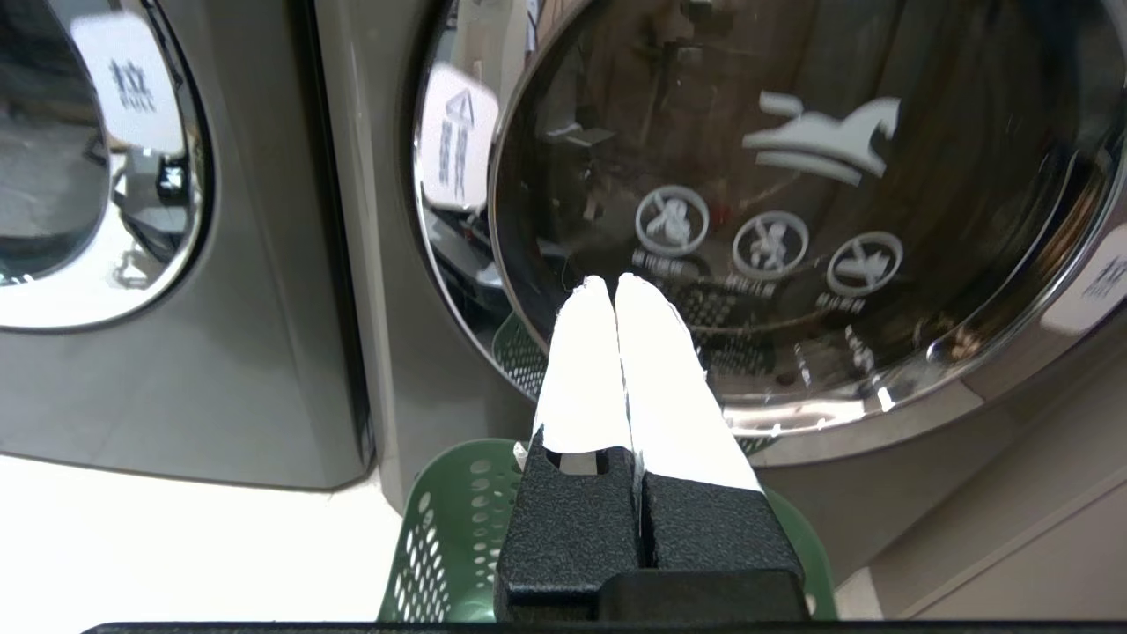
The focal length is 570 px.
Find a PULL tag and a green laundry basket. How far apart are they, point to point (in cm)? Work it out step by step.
PULL tag: at (460, 102), depth ≈ 36.0 cm
Green laundry basket: at (463, 494), depth ≈ 59.4 cm
Offset in the image plane ≈ 32.4 cm
Depth offset = 59.4 - 36.0 = 23.4 cm
Total distance = √(offset in the image plane² + depth offset²) = √(32.4² + 23.4²) = 40.0 cm
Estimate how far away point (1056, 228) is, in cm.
38.2
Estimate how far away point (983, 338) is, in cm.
43.8
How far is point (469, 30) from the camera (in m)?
0.331
